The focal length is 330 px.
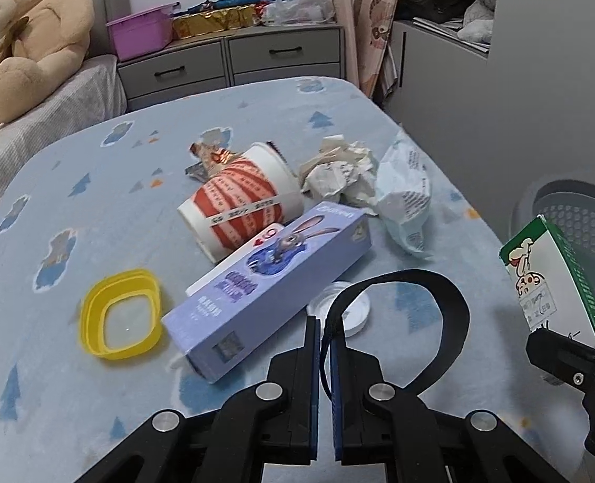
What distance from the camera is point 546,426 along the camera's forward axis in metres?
0.133

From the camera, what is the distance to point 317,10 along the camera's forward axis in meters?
1.068

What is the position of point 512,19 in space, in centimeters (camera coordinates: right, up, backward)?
(46.6, 51.0, -47.7)

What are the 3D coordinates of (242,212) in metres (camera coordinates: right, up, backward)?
(-0.039, 0.021, -0.227)

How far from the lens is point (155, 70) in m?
1.084

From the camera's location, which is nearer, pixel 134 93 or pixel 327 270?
pixel 327 270

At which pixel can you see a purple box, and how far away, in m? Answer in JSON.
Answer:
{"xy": [267, 285], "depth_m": 0.185}

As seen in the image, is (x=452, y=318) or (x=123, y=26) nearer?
(x=452, y=318)

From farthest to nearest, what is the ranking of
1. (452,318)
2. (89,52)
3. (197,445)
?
(89,52), (452,318), (197,445)

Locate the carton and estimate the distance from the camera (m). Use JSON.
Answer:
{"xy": [552, 285], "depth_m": 0.124}

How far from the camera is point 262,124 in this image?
16.97 inches

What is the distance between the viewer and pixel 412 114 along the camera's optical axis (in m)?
1.129

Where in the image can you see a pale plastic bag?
(405, 190)

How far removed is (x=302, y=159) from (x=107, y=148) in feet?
1.086

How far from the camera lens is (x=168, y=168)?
0.370 m

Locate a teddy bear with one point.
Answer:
(25,37)

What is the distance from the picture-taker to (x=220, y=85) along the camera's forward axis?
3.933ft

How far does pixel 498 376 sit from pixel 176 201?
32.4 centimetres

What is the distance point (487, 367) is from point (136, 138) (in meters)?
0.531

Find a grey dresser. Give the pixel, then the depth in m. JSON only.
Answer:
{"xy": [236, 58], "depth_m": 1.132}

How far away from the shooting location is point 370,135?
387 mm

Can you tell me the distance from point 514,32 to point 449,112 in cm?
38.8

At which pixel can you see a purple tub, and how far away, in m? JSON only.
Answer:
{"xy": [141, 32], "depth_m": 0.954}
